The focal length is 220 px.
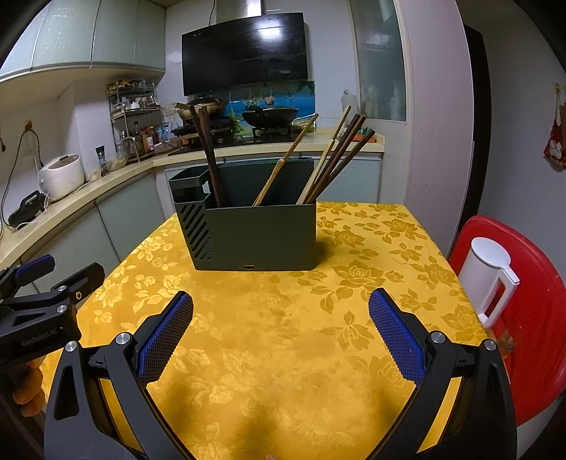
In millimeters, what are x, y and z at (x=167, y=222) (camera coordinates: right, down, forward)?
(-311, -27, 542)

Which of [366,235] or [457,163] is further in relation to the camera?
[457,163]

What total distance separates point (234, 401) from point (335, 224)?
1.291ft

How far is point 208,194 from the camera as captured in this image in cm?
31.3

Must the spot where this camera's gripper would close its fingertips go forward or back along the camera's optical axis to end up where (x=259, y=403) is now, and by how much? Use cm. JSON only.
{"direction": "forward", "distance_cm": 3.7}

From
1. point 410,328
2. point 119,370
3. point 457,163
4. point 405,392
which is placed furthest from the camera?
point 457,163

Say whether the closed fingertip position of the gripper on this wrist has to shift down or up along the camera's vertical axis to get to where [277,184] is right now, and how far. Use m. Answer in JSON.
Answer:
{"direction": "up", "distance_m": 0.107}

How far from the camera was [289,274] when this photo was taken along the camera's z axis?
1.119 ft

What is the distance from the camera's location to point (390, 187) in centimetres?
85.0

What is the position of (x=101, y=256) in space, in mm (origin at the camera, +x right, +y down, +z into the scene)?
(-758, 101, 687)

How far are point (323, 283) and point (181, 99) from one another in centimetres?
168.9

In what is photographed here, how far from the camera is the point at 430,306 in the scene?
0.801ft

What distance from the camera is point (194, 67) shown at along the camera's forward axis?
3.533ft

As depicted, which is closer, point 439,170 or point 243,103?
point 439,170

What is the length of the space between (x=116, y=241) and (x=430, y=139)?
1.344 meters

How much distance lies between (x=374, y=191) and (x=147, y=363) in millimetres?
1089

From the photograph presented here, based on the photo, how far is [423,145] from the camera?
1.978 ft

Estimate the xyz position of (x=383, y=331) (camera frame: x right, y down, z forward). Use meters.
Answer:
(0.050, 0.048, 0.090)

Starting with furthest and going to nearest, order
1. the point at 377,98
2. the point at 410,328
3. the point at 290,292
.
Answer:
the point at 377,98 > the point at 290,292 > the point at 410,328

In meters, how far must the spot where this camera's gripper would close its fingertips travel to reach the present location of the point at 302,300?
0.172

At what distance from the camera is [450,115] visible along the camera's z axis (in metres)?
0.521

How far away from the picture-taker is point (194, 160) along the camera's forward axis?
1.001 meters

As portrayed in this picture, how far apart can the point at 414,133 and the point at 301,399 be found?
0.790 meters

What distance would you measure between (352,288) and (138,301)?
33.9 centimetres

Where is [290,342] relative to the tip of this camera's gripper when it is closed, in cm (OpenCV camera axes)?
(1.1, 9.2, 10.3)

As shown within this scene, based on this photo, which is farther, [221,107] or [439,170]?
[221,107]

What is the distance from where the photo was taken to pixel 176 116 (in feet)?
4.489
